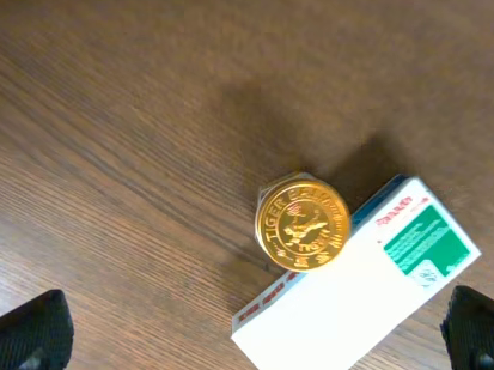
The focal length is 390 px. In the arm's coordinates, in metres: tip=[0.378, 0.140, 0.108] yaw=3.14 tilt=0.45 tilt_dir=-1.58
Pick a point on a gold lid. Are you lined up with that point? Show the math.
Gold lid: at (302, 217)
Spot straight below the gripper: (259, 250)
Error right in the picture ≈ 0.018 m
Error up in the picture ≈ 0.015 m
Picture right, in the arm's axes = (cos(yaw), sin(yaw)) = (cos(3.14), sin(3.14)) = (-1.000, 0.002)
Picture up, in the arm's axes = (-sin(yaw), cos(yaw)) = (-0.002, -1.000)
Move = error right * picture right + error up * picture up = 0.018 * (-1.000, 0.002) + 0.015 * (-0.002, -1.000) = (-0.018, -0.015) m
Target = tip + move = (0.378, 0.140) + (-0.018, -0.015) = (0.360, 0.125) m
Length of the move = sqrt((-0.018)^2 + (-0.015)^2) = 0.023 m
Lined up (within 0.02 m)? 0.023 >= 0.02, so no
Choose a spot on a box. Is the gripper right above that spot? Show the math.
Box: at (328, 310)
Spot straight below the gripper: (259, 250)
Error right in the picture ≈ 0.034 m
Error up in the picture ≈ -0.034 m
Picture right, in the arm's axes = (cos(yaw), sin(yaw)) = (cos(3.14), sin(3.14)) = (-1.000, 0.002)
Picture up, in the arm's axes = (-sin(yaw), cos(yaw)) = (-0.002, -1.000)
Move = error right * picture right + error up * picture up = 0.034 * (-1.000, 0.002) + (-0.034) * (-0.002, -1.000) = (-0.034, 0.034) m
Target = tip + move = (0.378, 0.140) + (-0.034, 0.034) = (0.344, 0.174) m
Length of the move = sqrt((-0.034)^2 + 0.034^2) = 0.048 m
Lined up (within 0.02 m)? 0.048 >= 0.02, so no
